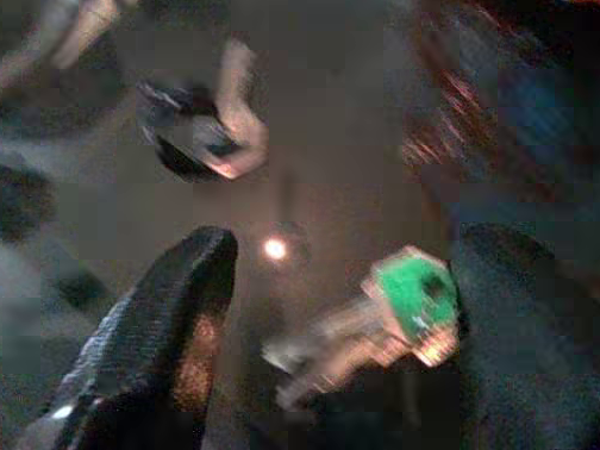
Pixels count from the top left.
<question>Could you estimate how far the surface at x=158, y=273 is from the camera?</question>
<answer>3.3 inches</answer>
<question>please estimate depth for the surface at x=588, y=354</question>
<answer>2.5 inches</answer>
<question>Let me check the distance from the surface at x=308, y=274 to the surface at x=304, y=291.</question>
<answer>0.2 inches</answer>
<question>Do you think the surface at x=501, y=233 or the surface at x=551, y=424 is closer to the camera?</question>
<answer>the surface at x=551, y=424</answer>
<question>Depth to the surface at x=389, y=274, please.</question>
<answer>4.5 inches</answer>
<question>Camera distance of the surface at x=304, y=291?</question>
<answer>5.1 inches</answer>
